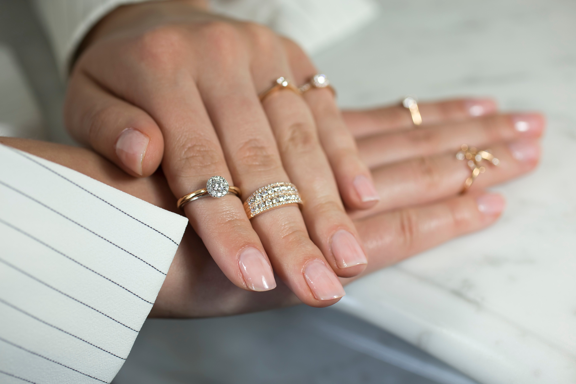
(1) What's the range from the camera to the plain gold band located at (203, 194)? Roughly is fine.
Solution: The plain gold band located at (203, 194) sits about 17 centimeters away.
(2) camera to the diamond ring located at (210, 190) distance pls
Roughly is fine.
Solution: It's 17 centimeters away.
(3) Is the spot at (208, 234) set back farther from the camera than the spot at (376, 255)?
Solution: No.
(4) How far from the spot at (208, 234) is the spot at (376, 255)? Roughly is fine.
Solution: It comes to 6 centimeters.
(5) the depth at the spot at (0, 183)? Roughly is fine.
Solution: Roughly 14 centimeters.
